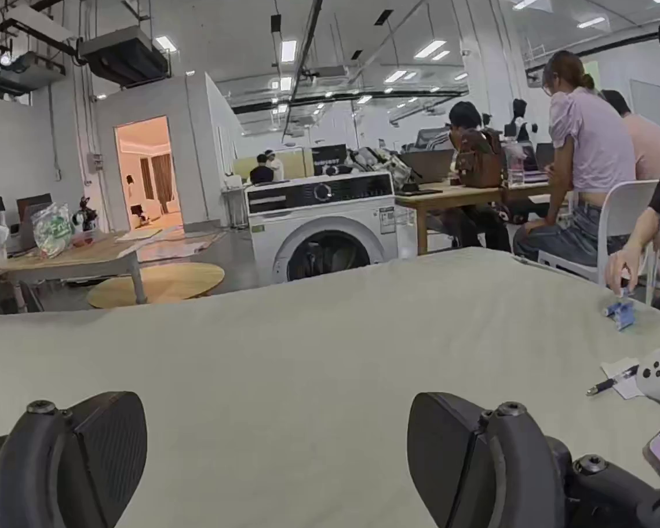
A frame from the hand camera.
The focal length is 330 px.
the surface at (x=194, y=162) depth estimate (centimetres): 553.1
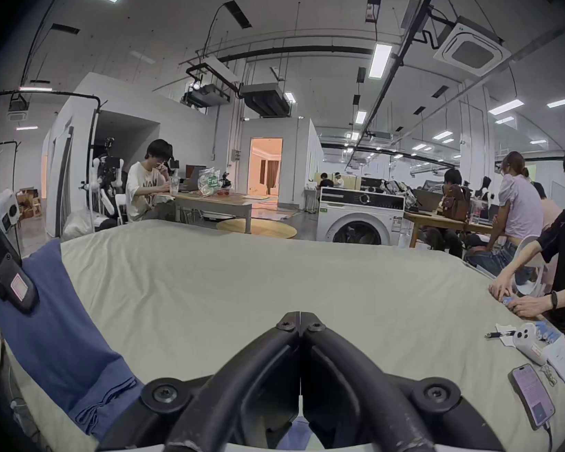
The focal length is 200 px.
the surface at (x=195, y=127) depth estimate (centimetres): 506.9
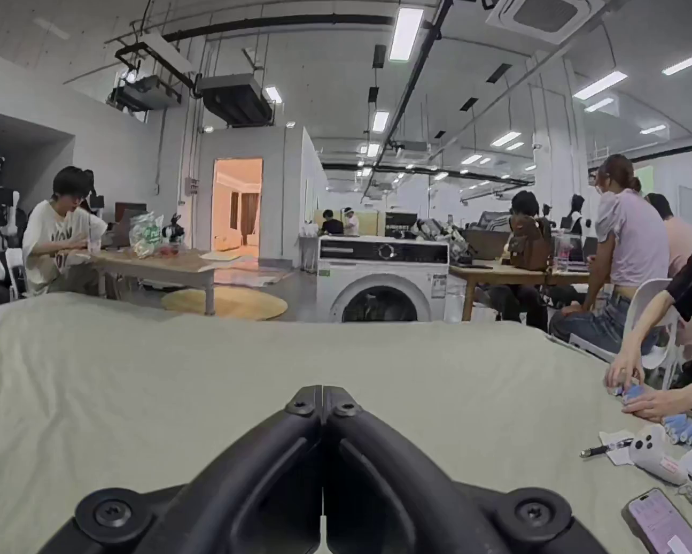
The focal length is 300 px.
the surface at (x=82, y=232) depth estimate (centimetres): 113.7
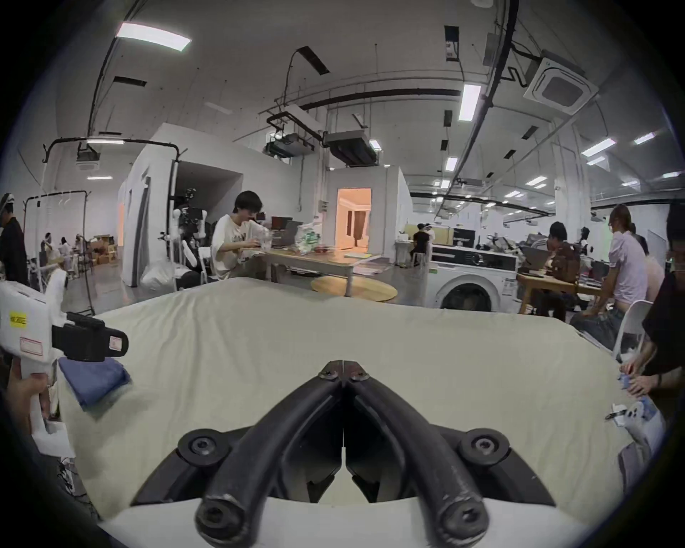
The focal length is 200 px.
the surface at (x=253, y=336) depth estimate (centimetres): 53.5
